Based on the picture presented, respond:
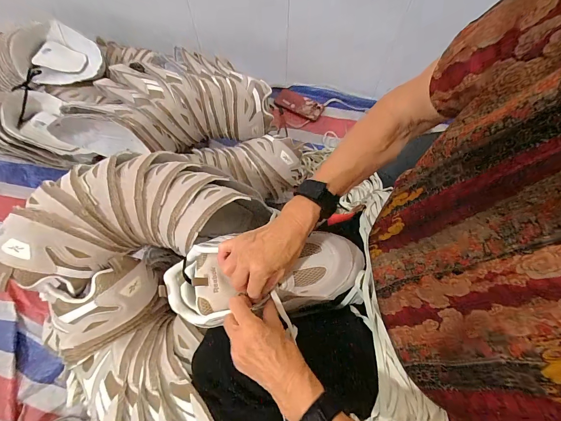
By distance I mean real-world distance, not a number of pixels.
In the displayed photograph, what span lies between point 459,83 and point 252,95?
0.431 metres

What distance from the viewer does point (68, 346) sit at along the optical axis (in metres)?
0.391

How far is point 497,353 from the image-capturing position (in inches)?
7.93

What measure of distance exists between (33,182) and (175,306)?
0.761 m

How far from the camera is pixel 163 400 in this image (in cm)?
41.2

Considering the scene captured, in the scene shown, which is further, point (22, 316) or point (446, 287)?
point (22, 316)

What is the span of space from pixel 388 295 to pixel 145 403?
14.78 inches

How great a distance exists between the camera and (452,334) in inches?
10.15

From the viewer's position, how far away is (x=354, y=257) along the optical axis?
403 mm

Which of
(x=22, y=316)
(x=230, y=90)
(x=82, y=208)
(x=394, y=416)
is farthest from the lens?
(x=22, y=316)

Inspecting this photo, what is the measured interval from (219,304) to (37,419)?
590 mm

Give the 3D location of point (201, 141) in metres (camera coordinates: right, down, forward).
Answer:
(-0.192, -0.168, 0.684)

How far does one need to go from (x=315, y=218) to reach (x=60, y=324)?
0.378 metres

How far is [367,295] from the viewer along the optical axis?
0.402 meters

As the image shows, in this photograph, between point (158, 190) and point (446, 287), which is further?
point (158, 190)

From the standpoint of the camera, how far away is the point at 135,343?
0.424m

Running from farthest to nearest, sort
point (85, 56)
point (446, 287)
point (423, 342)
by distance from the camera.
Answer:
point (85, 56) → point (423, 342) → point (446, 287)

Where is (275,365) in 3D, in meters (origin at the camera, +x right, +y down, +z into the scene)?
(-0.006, 0.164, 0.299)

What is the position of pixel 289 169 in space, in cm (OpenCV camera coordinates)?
(2.2, -9.9, 67.6)

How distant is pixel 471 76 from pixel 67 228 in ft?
1.601

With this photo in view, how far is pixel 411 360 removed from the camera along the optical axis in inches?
12.15

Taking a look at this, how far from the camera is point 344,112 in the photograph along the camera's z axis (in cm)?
91.7

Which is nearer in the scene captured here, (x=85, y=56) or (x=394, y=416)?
(x=394, y=416)
